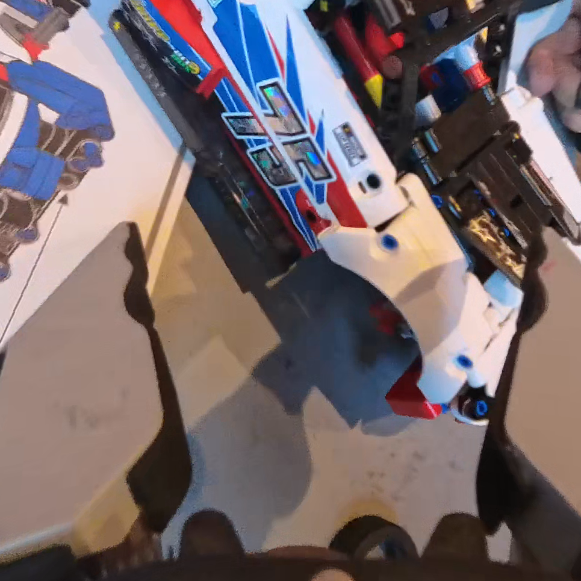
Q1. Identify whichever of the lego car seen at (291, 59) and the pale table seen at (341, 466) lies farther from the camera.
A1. the pale table

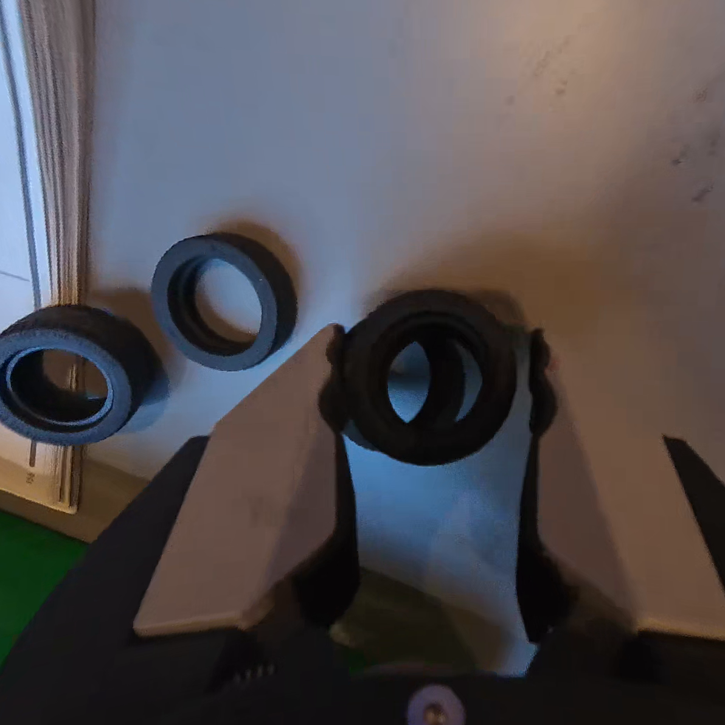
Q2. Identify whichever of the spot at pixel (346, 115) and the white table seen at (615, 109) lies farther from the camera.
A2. the spot at pixel (346, 115)

